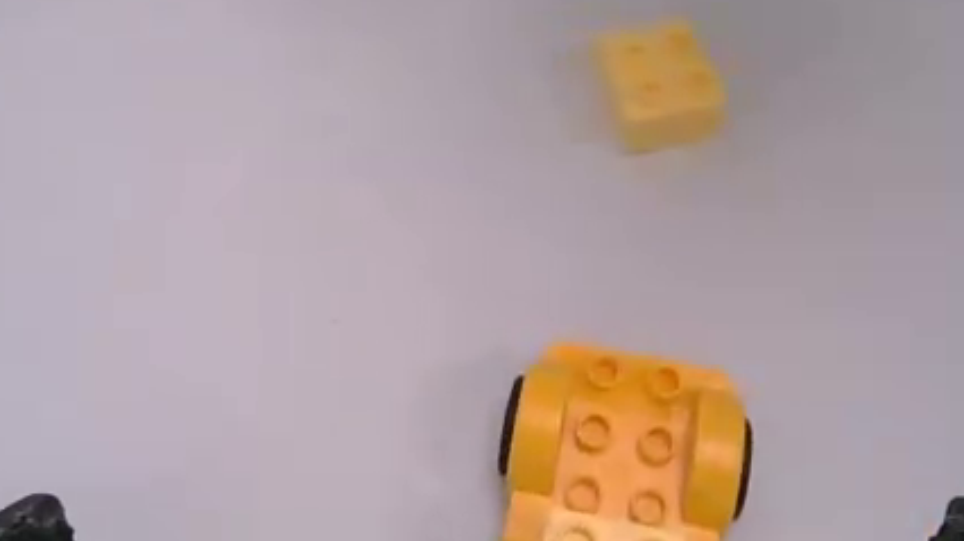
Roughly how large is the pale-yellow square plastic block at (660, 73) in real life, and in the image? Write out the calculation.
Actual span ≈ 4.0 cm
Edge pixels: (651, 28), (675, 143)
Span in pixels = √((675 − 651)² + (143 − 28)²) = 117 px
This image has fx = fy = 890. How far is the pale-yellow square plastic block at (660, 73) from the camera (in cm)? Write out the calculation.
Depth = focal length × actual span ÷ span in pixels = 890 × 4.0 ÷ 117 = 30.4 cm
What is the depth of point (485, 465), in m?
0.24
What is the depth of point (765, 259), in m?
0.27
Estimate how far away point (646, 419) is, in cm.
22.5
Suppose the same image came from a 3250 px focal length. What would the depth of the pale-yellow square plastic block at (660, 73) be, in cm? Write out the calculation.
Depth = focal length × actual span ÷ span in pixels = 3250 × 4.0 ÷ 117 = 111.1 cm
